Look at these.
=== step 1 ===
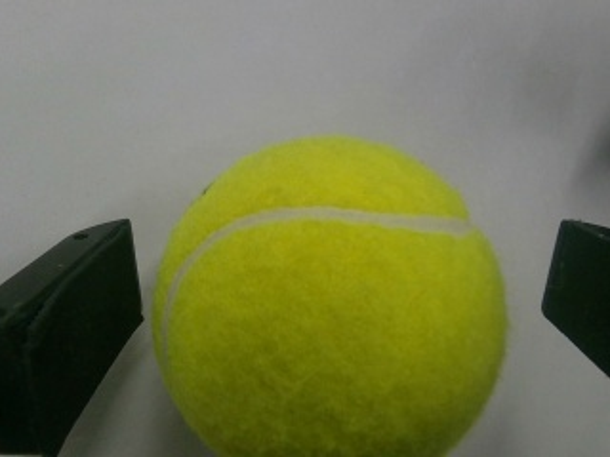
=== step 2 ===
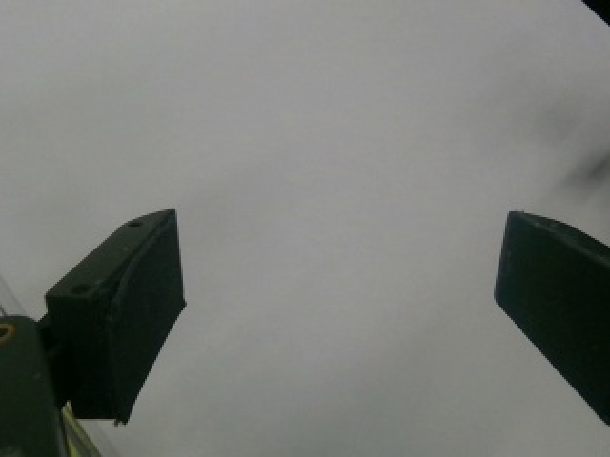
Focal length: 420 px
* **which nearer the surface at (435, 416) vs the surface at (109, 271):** The surface at (109, 271).
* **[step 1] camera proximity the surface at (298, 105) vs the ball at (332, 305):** The ball at (332, 305).
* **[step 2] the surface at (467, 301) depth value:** 25 cm.
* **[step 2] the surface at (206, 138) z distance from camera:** 24 cm.
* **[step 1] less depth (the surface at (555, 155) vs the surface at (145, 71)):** The surface at (145, 71).
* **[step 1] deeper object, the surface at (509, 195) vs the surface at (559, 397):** The surface at (509, 195).
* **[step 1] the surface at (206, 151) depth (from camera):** 13 cm.
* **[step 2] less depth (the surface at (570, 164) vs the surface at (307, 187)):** The surface at (307, 187).
